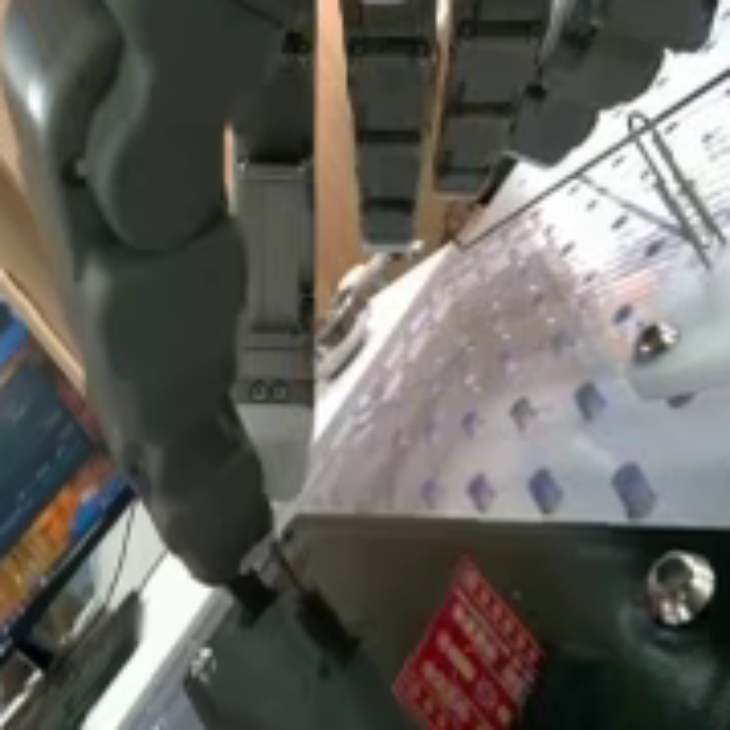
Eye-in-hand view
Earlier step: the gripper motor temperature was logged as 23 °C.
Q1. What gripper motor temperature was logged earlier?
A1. 23 °C

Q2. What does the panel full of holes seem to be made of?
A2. It seems to be made of shiny, light-coloured metal.

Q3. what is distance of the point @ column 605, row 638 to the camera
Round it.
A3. Measured from the camera, the point @ column 605, row 638 is 9 centimetres away.

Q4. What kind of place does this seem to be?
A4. It looks like an indoor workspace with equipment and a screen.

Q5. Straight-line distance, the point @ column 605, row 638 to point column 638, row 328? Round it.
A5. Measured in 3D, the distance from the point @ column 605, row 638 to point column 638, row 328 is 9 centimetres.

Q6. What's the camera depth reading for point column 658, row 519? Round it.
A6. From the viewpoint of this photo, point column 658, row 519 is 11 centimetres away.

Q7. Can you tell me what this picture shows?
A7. A tilted, slightly blurry close-up shows dark grey robot-like parts beside a white perforated panel, with a red label on a dark surface and part of a lit screen at the left.

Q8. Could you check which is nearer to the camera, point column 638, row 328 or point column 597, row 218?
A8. Of the two, point column 638, row 328 and point column 597, row 218, the one nearest the camera is point column 638, row 328.

